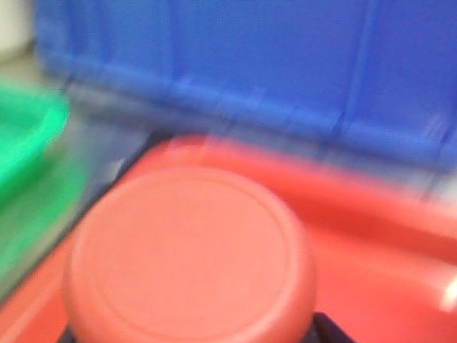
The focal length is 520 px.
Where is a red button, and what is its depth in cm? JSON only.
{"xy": [190, 285], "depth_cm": 7.5}
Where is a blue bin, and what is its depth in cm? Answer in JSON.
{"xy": [412, 68], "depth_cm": 31.5}
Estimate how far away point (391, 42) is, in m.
0.311
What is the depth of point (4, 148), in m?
0.357
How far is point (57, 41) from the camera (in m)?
0.424
